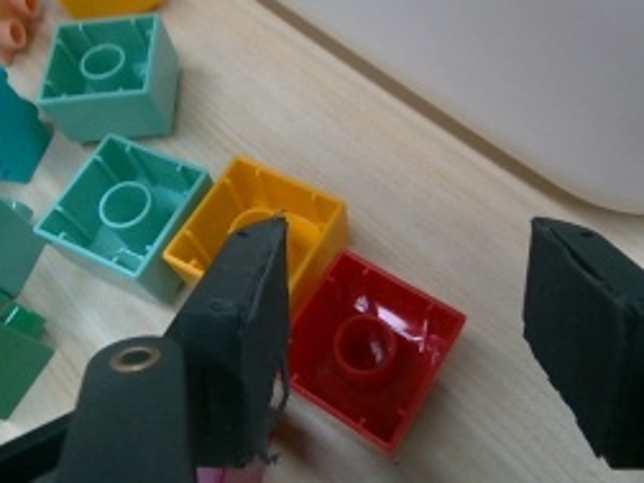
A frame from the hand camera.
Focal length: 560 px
Input: How far does the red brick @ (374,343) lie from the point of view of this shot? Reply in plain English.
Output: Seen from the camera, the red brick @ (374,343) lies at a depth of 121 mm.
Input: Estimate the camera's range to the surface at (300,187). Reply in plain English.
Output: From where the picture was taken, the surface at (300,187) is about 133 mm away.
Input: Farther one, the surface at (26,177) or the surface at (568,113)? Reply in plain English.
Output: Comparing how far the surface at (26,177) and the surface at (568,113) are from the camera, the farther is the surface at (26,177).
Input: Quick check: how far is the surface at (433,175) from the red brick @ (374,343)? Reply in plain English.
Output: Straight-line distance, the surface at (433,175) to the red brick @ (374,343): 59 mm.
Input: Give the depth of the surface at (218,118) relative to the camera. Reply in plain English.
Output: The depth of the surface at (218,118) is 176 mm.
Input: Please determine whether the surface at (90,215) is closer to the camera than the surface at (338,100). Reply YES or NO.
Output: YES
Input: Report the depth value at the surface at (433,175). Reply in plain English.
Output: The surface at (433,175) has a depth from the camera of 157 mm.
Input: I need the actual distance from the surface at (300,187) to the surface at (26,177), not the on-screen one. Reply in plain English.
Output: The direct distance between the surface at (300,187) and the surface at (26,177) works out to 92 mm.
